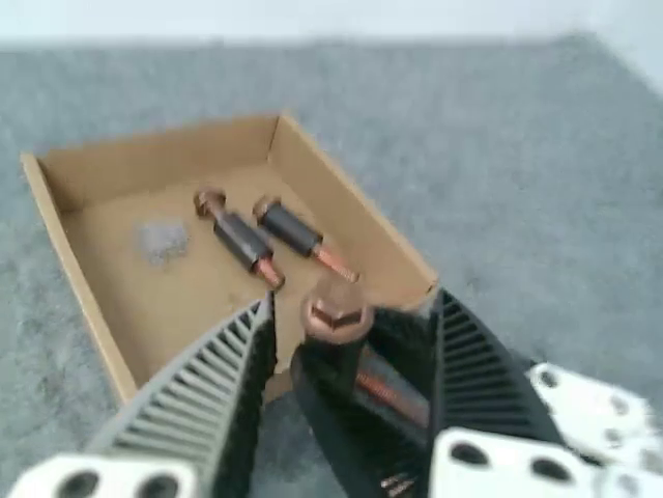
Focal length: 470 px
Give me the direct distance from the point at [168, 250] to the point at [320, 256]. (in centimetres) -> 8.6 centimetres
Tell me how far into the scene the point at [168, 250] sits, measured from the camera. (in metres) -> 0.260 metres
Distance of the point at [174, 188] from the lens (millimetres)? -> 296 millimetres
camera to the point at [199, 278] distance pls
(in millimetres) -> 259 millimetres
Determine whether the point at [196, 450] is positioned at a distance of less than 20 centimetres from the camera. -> Yes
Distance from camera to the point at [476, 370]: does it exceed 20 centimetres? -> No
